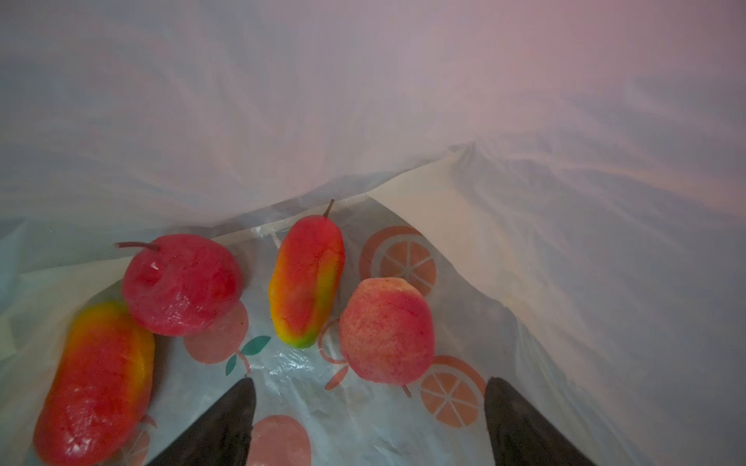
Determine the physical width of the pink-red fruit at [387, 331]. (in millimeters)
Somewhere near 56 millimeters.
Say the depth of the pink-red fruit at [387, 331]. (in millimeters)
Depth: 148 millimeters.
